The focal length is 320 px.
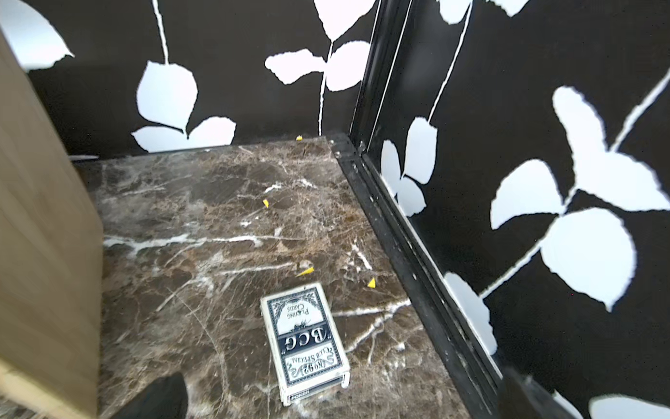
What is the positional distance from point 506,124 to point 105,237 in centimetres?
45.5

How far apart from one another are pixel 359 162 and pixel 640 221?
0.38 meters

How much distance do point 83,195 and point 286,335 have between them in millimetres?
241

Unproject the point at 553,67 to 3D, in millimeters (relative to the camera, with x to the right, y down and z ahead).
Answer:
(197, -119, 289)

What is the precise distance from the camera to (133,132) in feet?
1.50

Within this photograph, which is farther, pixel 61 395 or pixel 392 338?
pixel 392 338

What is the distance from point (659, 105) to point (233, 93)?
45.9 centimetres

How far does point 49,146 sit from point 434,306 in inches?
16.60

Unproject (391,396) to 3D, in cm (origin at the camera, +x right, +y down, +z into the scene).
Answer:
(5.4, 16.8, 31.7)

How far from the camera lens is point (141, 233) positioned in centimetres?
38.0

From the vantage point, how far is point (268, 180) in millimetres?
466

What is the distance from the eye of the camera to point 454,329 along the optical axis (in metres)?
0.40

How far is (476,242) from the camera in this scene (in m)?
0.41

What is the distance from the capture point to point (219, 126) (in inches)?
19.61

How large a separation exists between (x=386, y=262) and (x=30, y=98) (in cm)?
37.0

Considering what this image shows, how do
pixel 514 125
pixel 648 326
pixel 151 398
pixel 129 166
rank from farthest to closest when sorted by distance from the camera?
pixel 129 166
pixel 514 125
pixel 648 326
pixel 151 398

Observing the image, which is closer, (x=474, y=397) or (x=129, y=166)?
(x=474, y=397)

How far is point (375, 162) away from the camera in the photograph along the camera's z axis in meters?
0.60

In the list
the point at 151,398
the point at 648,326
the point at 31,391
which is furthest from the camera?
the point at 648,326

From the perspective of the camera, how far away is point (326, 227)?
17.04 inches

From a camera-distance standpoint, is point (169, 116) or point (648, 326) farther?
point (169, 116)

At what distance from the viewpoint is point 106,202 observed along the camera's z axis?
397mm

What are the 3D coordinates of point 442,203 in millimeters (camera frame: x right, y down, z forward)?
(150, -8, 453)
